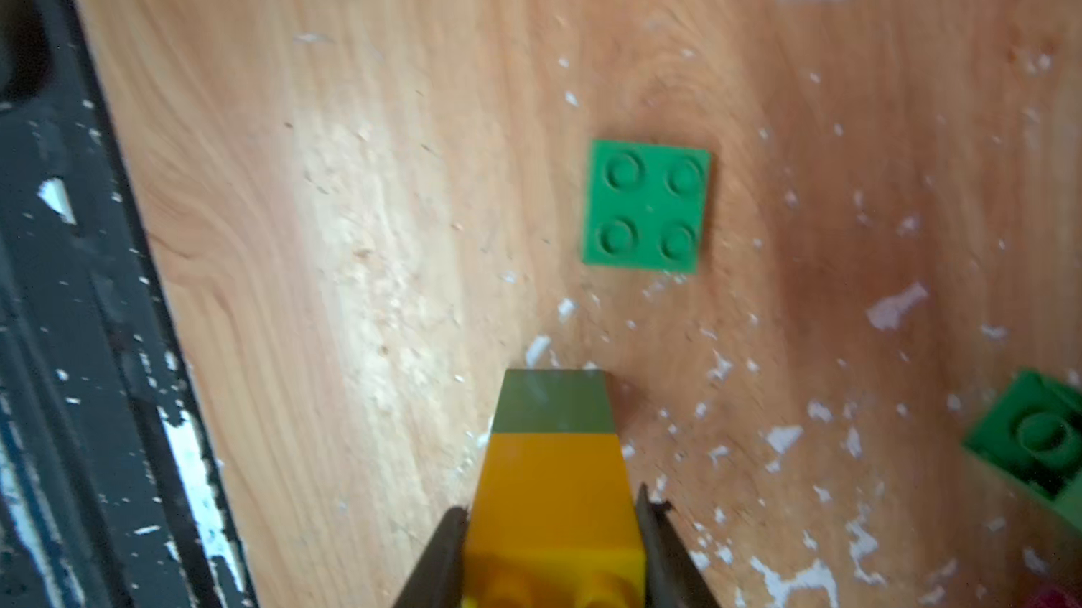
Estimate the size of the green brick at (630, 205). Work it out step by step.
Actual size ≈ 3.1 cm
Opposite edges: (588, 201), (704, 212)
Size in the image = √((704 - 588)² + (212 - 201)²) = 117 px
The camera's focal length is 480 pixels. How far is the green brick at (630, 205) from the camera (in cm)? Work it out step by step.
Distance = focal length × actual size / size in the image = 480 × 3.1 / 117 = 12.7 cm
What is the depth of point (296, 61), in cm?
14.0
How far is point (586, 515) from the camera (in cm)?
8.5
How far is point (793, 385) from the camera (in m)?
0.15
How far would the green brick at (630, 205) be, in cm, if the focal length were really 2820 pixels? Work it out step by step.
Distance = focal length × actual size / size in the image = 2820 × 3.1 / 117 = 74.7 cm
